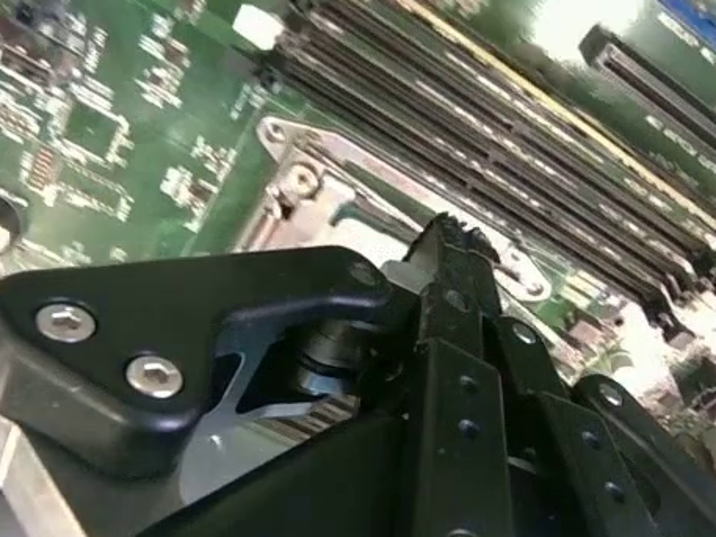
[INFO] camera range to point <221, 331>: 3.3 inches
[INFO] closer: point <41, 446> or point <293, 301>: point <41, 446>
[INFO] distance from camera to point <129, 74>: 6.9 inches
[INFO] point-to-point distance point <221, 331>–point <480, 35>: 4.3 inches
